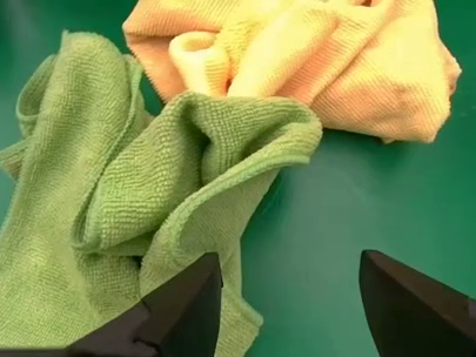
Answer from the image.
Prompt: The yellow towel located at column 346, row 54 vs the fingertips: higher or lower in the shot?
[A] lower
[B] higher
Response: [B]

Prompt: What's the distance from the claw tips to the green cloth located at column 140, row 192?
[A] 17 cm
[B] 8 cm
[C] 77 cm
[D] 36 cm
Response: [B]

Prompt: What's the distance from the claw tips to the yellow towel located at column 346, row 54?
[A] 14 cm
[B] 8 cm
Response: [A]

